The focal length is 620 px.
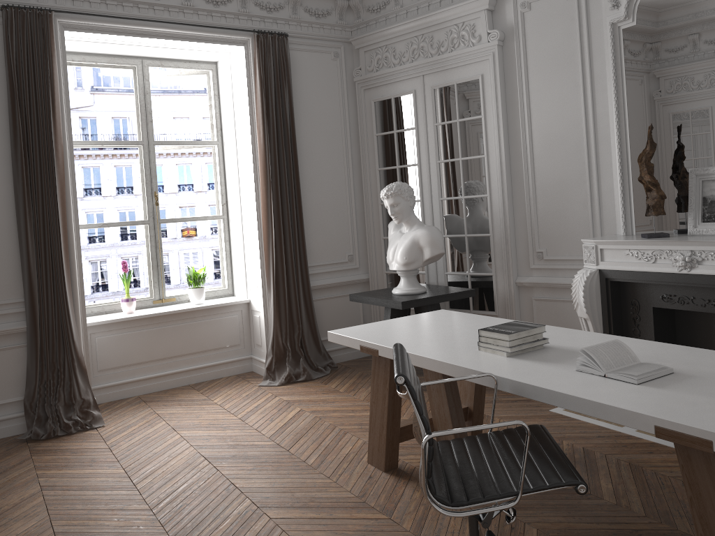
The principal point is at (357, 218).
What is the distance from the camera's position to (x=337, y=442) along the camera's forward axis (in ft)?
12.8

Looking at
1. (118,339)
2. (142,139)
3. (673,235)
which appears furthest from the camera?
(142,139)

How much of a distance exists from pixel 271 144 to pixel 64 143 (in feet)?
5.55

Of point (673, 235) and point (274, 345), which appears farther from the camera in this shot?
point (274, 345)

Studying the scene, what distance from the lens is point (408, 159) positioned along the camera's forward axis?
5728 millimetres

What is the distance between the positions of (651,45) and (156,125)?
21.3 feet

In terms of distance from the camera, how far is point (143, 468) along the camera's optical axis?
3711 millimetres

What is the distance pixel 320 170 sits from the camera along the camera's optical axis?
595 cm

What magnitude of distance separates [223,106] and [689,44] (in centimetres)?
402

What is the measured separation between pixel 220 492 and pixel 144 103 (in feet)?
12.2

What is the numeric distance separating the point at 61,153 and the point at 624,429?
4.32 metres

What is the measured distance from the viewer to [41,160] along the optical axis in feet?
15.1

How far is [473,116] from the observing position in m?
5.24

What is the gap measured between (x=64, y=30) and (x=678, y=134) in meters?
4.53

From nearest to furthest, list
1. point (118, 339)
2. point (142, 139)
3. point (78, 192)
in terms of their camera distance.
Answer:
point (118, 339) < point (142, 139) < point (78, 192)

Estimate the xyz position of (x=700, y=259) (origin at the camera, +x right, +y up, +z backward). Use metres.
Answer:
(2.02, -0.25, -3.63)

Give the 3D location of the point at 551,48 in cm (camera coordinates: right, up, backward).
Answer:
(151, 132, -482)

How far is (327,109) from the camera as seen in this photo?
6.01 metres

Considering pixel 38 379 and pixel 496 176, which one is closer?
pixel 38 379

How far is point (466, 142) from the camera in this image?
5.31 meters

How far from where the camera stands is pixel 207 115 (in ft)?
29.1

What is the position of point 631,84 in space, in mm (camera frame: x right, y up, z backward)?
(1926, 936, -4336)

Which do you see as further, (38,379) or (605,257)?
(38,379)
